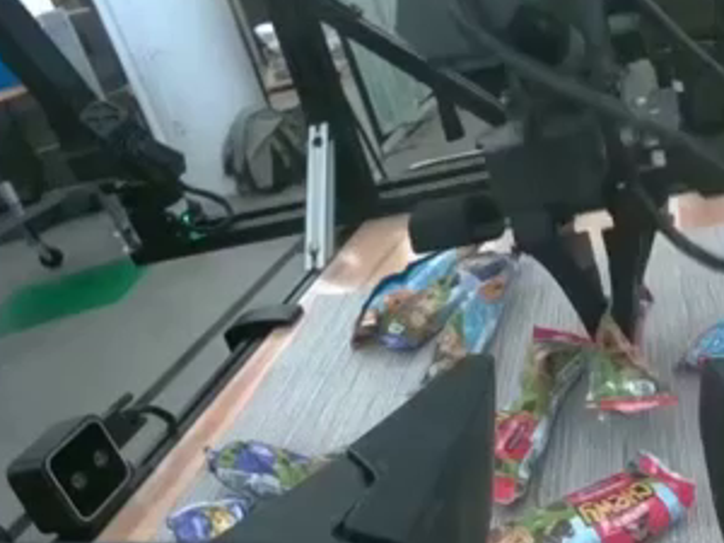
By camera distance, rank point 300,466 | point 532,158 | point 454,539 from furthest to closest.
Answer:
point 300,466 → point 532,158 → point 454,539

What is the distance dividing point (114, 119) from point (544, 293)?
519mm

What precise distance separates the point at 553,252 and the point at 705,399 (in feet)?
0.92

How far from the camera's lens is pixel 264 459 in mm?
416

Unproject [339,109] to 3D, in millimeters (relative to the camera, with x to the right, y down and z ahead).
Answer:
(-19, -156, 769)

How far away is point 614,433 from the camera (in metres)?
0.37

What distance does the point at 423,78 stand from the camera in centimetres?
75.7

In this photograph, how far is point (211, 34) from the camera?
4071 millimetres

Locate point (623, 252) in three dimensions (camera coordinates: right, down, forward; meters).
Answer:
(0.130, -0.010, 0.374)

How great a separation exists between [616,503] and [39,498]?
0.30 m

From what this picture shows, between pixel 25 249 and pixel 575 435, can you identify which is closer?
pixel 575 435

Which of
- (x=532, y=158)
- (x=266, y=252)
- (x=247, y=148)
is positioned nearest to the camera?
(x=532, y=158)

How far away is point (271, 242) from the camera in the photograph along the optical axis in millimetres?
910

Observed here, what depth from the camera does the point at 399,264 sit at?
690 mm

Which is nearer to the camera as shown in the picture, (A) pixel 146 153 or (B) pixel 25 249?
(A) pixel 146 153

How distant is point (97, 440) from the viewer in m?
0.48

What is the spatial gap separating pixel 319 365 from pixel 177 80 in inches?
143.18

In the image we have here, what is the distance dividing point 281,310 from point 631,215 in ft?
1.18

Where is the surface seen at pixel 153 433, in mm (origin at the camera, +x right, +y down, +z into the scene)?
(-126, 100, 528)

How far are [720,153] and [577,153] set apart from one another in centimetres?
6.6

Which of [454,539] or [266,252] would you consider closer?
[454,539]

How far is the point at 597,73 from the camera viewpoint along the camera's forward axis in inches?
13.10

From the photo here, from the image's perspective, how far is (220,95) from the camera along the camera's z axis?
4.12m
